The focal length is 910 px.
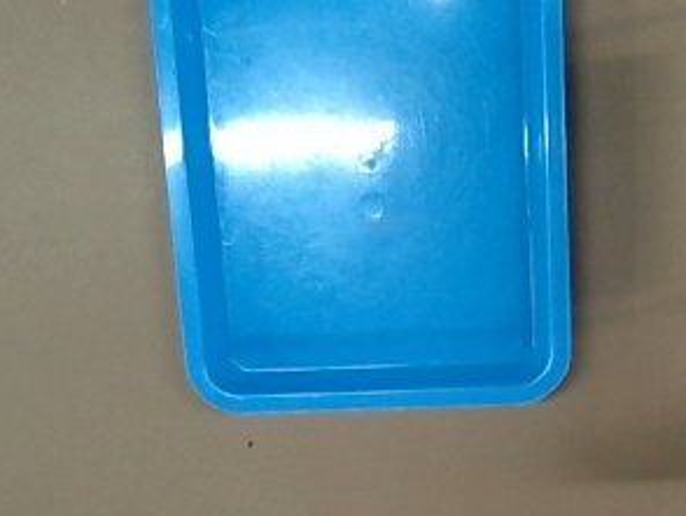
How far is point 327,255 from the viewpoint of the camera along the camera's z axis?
64.5 cm

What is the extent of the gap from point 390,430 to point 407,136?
0.206m

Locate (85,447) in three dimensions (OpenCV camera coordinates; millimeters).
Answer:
(-186, 140, 685)

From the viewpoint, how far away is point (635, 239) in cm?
60.8

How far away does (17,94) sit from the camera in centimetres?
67.7

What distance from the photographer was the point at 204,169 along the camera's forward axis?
0.648 metres

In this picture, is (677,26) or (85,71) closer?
(677,26)

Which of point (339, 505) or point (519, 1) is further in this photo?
point (339, 505)

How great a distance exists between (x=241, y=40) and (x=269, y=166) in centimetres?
8.4

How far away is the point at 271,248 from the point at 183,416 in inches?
5.49

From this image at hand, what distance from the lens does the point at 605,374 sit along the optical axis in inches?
24.25

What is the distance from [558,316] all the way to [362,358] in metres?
0.144

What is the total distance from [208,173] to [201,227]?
0.122 feet

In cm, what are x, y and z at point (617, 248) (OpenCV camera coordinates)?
(18.9, -0.7, 61.0)

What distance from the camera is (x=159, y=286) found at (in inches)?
26.29

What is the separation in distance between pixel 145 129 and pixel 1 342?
187 mm

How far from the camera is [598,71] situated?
607mm

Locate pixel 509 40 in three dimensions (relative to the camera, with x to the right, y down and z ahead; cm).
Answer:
(11.2, -14.3, 61.5)

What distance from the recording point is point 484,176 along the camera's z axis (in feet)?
2.043

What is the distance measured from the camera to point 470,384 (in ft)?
2.006
